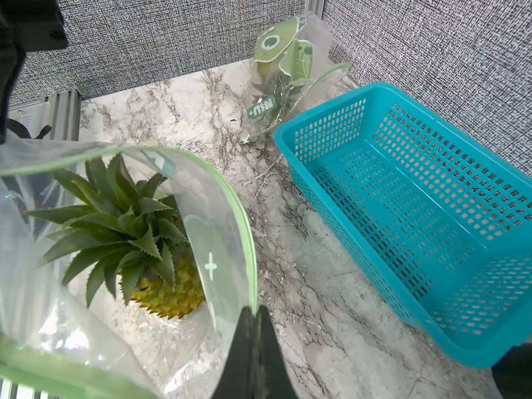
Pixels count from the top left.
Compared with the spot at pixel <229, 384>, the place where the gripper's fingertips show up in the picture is higher.
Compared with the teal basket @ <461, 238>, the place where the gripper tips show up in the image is lower.
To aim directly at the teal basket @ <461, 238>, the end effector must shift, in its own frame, down.
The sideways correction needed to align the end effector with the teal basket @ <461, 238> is 34.3 centimeters right.
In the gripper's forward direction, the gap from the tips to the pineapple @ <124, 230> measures 7.1 centimeters.
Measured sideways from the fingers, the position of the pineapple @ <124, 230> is 9.7 centimeters left.
